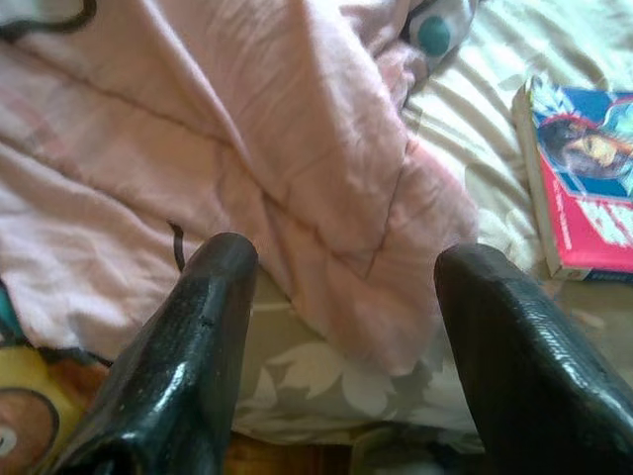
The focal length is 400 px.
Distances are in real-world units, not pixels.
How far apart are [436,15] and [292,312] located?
0.190 m

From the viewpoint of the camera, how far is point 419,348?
165 millimetres

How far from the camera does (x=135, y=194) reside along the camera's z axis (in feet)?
0.567

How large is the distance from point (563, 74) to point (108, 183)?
0.272 m

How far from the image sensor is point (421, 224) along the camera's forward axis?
15.2 centimetres

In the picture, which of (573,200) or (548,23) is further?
(548,23)

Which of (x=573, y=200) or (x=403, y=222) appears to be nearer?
(x=403, y=222)

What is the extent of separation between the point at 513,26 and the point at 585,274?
186mm

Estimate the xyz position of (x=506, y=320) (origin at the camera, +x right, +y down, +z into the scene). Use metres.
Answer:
(0.031, 0.013, 0.066)

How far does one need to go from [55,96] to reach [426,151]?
0.162 metres

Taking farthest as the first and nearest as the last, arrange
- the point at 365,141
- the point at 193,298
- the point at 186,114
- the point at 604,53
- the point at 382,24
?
the point at 604,53 > the point at 382,24 > the point at 186,114 > the point at 365,141 > the point at 193,298

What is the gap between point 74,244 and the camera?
0.164m

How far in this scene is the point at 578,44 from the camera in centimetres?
26.4

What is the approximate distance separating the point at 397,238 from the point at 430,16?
15.6cm

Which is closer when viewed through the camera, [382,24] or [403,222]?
[403,222]

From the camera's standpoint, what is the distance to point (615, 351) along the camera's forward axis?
18.5cm

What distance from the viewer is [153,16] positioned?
168 millimetres

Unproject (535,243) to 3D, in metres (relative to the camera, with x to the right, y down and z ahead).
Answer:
(0.107, 0.002, 0.196)

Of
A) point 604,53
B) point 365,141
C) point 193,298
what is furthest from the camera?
point 604,53

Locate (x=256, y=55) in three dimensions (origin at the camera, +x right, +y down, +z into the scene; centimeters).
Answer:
(-2.6, -7.6, 16.5)

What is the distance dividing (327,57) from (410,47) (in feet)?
0.342

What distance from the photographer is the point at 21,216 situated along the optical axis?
16.2 cm

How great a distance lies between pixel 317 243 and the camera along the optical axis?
0.170 metres
